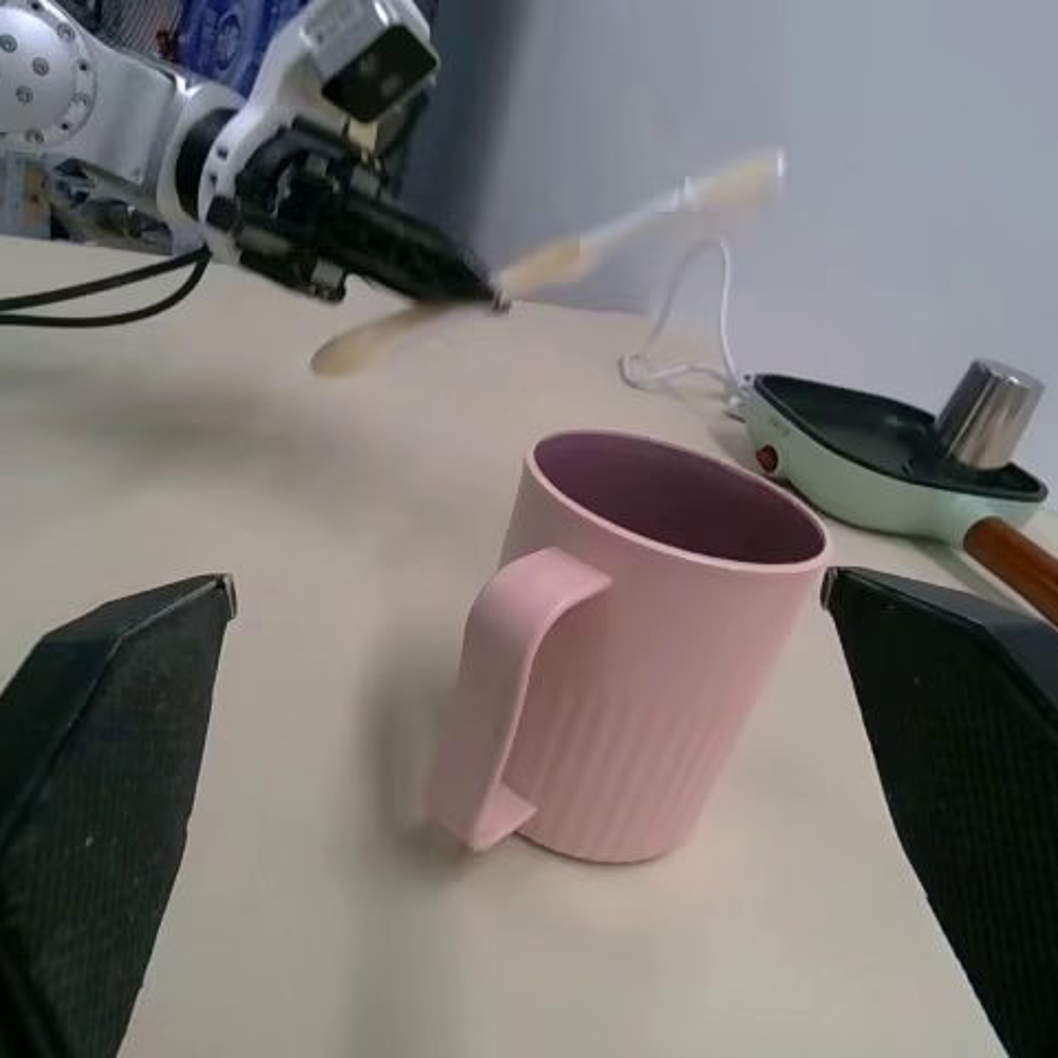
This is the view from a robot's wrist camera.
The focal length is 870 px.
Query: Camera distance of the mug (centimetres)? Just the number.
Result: 20.2
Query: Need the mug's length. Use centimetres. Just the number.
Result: 12.0
